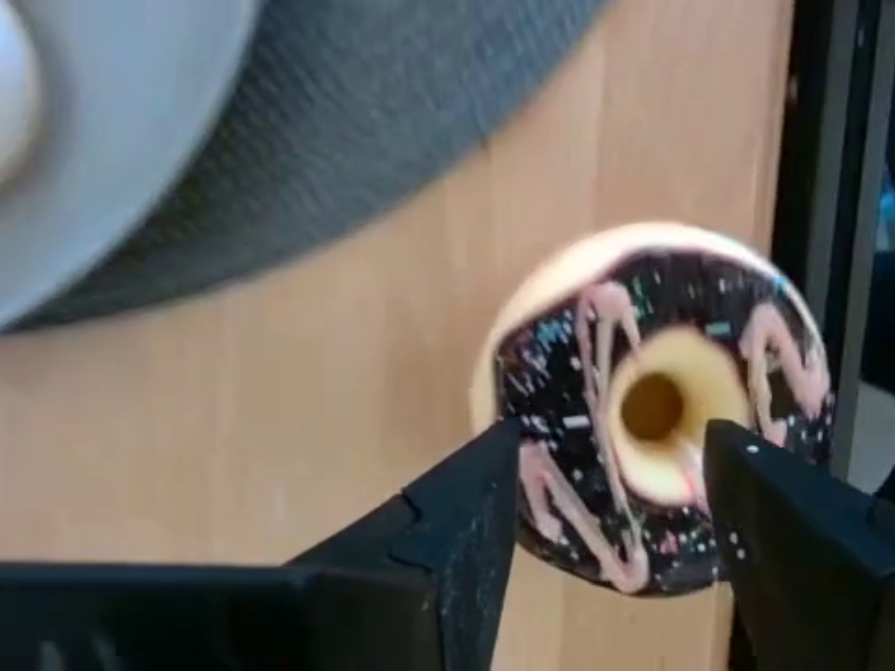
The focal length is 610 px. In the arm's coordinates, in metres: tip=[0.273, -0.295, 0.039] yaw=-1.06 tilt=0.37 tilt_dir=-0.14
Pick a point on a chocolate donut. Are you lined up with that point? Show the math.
Chocolate donut: at (655, 405)
Where the gripper would land: (585, 441)
Gap right in the image ≈ 0.019 m
Gap up in the image ≈ 0.005 m
Image right, in the arm's axes = (cos(yaw), sin(yaw)) = (cos(-1.06), sin(-1.06)) = (0.489, -0.872)
Image up, in the arm's axes = (-sin(yaw), cos(yaw)) = (0.872, 0.489)
Move = gap right × image right + gap up × image up = 0.019 × (0.489, -0.872) + 0.005 × (0.872, 0.489) = (0.014, -0.014) m
Target = tip + move = (0.273, -0.295) + (0.014, -0.014) = (0.287, -0.309) m
Length of the move = √(0.014² + (-0.014)²) = 0.01980 m
Lined up (within 0.02 m)? 0.01980 < 0.02, so yes
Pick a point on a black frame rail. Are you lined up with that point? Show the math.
Black frame rail: at (832, 222)
Where the gripper would land: (585, 441)
Gap right in the image ≈ 0.072 m
Gap up in the image ≈ 0.047 m
Image right, in the arm's axes = (cos(yaw), sin(yaw)) = (cos(-1.06), sin(-1.06)) = (0.489, -0.872)
Image up, in the arm's axes = (-sin(yaw), cos(yaw)) = (0.872, 0.489)
Move = gap right × image right + gap up × image up = 0.072 × (0.489, -0.872) + 0.047 × (0.872, 0.489) = (0.076, -0.040) m
Target = tip + move = (0.273, -0.295) + (0.076, -0.040) = (0.349, -0.335) m
Length of the move = √(0.076² + (-0.040)²) = 0.086 m
Lined up (within 0.02 m)? 0.086 ≥ 0.02, so no
